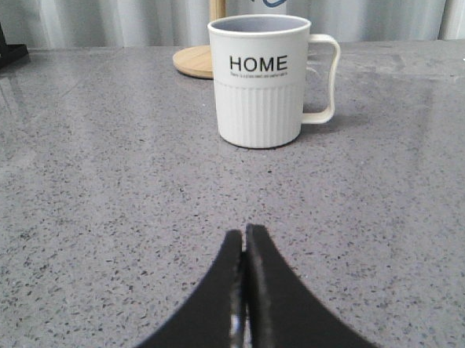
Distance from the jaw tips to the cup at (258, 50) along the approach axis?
199 mm
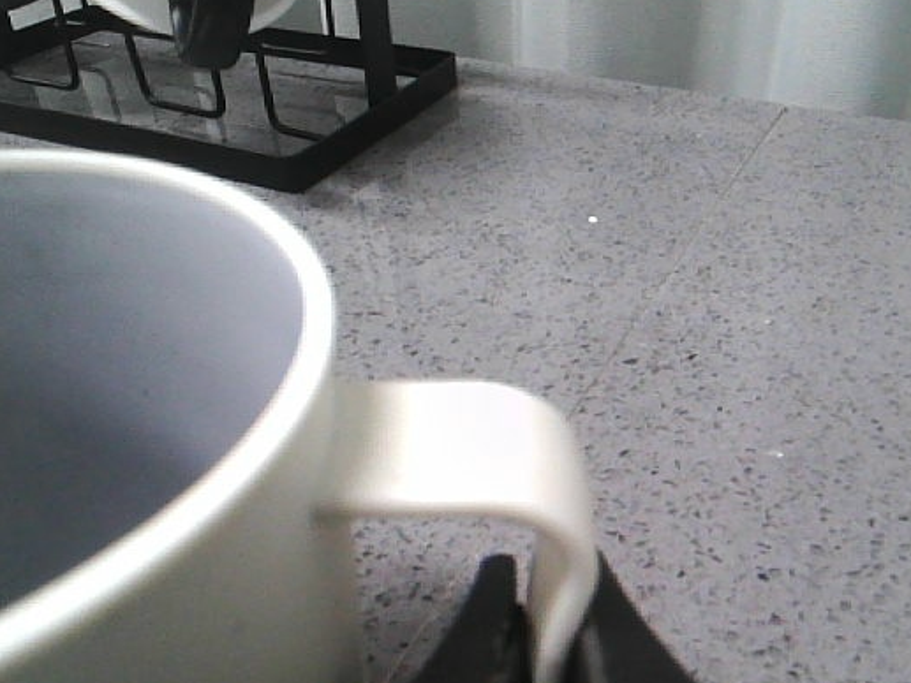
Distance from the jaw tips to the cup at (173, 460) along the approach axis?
8 mm
